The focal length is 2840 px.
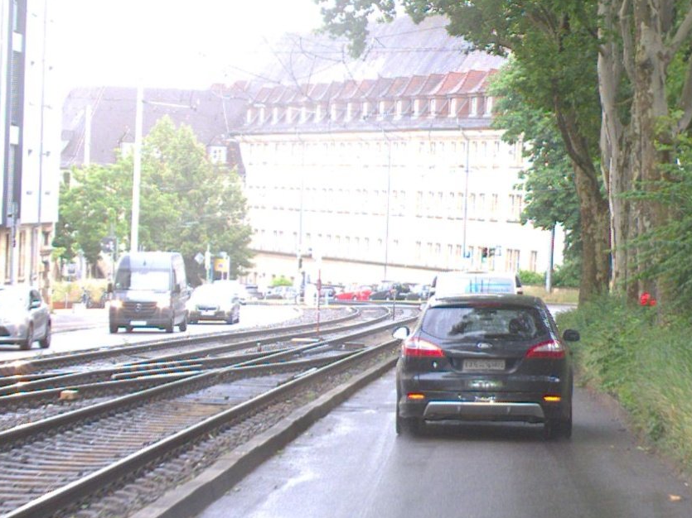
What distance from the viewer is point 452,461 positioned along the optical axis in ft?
81.9

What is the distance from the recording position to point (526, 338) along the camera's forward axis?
91.9ft

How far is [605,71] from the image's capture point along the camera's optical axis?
227ft

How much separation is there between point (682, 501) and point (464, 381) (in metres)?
6.84

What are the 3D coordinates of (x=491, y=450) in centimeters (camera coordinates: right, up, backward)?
(135, -178, -2643)

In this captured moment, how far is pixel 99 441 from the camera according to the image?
2768 cm

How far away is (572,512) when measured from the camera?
20103 mm

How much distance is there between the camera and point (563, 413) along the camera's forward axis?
28.0m

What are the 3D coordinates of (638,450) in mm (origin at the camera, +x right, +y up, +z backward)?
(2776, -1812, -26866)

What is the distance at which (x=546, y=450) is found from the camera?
2679 centimetres

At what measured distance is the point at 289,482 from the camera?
22.3 metres

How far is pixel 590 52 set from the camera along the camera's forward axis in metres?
69.7

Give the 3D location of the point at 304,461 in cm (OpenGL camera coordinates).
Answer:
(-36, -175, -2469)
